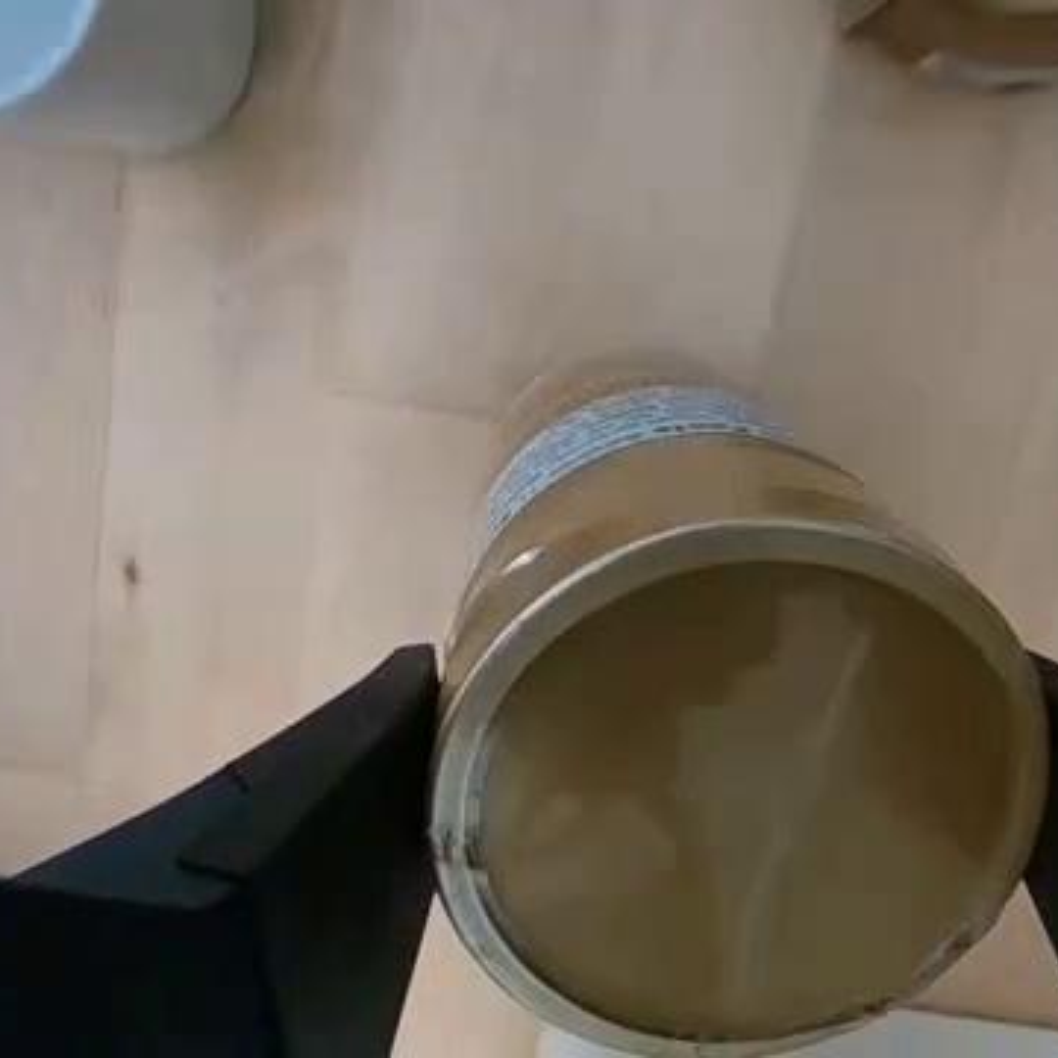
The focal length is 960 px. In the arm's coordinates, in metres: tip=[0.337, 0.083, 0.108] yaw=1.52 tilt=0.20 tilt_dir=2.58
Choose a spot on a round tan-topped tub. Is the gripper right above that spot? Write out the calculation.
Round tan-topped tub: pixel (736, 780)
Going straight down, the gripper lands at: (725, 704)
Offset right in the picture ≈ -0.003 m
Offset up in the picture ≈ 0.002 m
Picture right, in the arm's axes = (cos(yaw), sin(yaw)) = (cos(1.52), sin(1.52)) = (0.051, 0.999)
Picture up, in the arm's axes = (-sin(yaw), cos(yaw)) = (-0.999, 0.051)
Move = offset right × picture right + offset up × picture up = -0.003 × (0.051, 0.999) + 0.002 × (-0.999, 0.051) = (-0.002, -0.003) m
Target = tip + move = (0.337, 0.083) + (-0.002, -0.003) = (0.335, 0.080) m
Distance to move = √((-0.002)² + (-0.003)²) = 0.004 m
Lined up (within 0.02 m)? 0.004 < 0.02, so yes
